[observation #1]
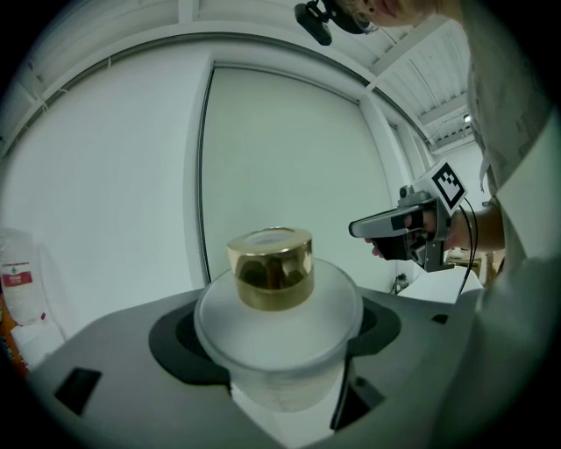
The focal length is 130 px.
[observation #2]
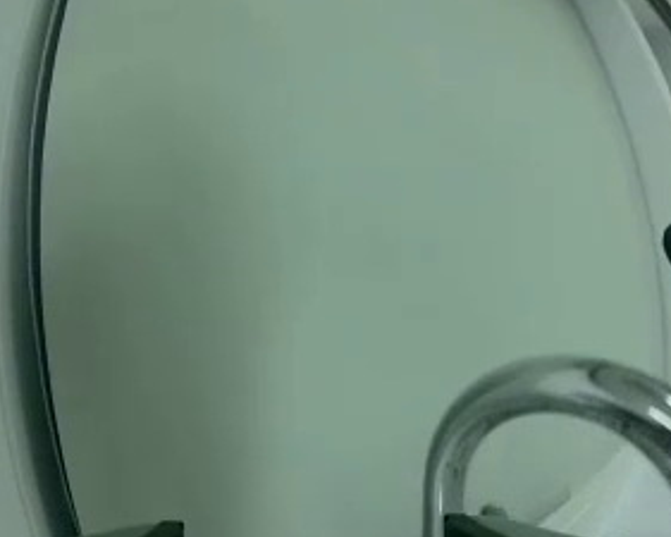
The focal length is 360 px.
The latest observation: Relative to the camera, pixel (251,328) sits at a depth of 34 cm.
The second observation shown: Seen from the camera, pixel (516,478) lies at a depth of 48 cm.
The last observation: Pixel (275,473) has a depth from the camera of 31 cm.
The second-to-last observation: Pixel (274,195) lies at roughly 65 cm from the camera.
